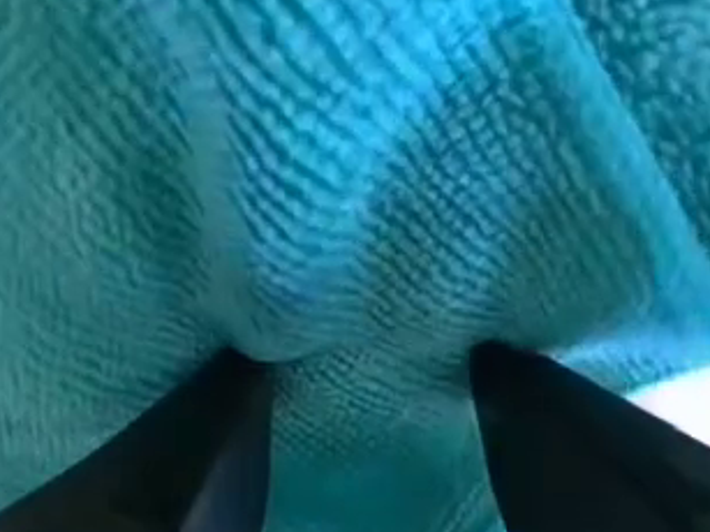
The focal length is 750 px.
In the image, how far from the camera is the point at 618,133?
92mm

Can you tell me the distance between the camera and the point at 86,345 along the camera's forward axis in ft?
0.330

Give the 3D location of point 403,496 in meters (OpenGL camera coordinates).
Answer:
(0.008, -0.036, -0.121)

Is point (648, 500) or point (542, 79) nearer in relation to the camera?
point (648, 500)

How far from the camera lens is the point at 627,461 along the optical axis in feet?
0.231

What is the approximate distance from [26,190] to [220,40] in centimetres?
3.3

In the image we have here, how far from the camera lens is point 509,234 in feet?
0.314

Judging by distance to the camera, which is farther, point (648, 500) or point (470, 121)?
point (470, 121)

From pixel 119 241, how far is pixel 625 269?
66 millimetres

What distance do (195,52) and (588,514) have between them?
62mm

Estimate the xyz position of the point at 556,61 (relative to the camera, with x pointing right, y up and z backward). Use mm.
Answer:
(23, 23, -86)

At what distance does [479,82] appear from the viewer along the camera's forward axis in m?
0.086

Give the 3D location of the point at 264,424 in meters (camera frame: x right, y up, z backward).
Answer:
(-0.011, -0.019, -0.090)

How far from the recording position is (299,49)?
0.078 m

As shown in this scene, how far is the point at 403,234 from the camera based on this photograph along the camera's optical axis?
0.306ft

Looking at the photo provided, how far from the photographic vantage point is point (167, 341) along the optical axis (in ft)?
0.328

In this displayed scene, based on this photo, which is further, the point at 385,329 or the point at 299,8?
the point at 385,329

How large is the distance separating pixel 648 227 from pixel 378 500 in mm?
59

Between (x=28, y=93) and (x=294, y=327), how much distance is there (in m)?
0.043

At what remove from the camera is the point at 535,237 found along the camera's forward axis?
0.096 m

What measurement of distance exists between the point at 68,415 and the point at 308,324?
0.039 meters
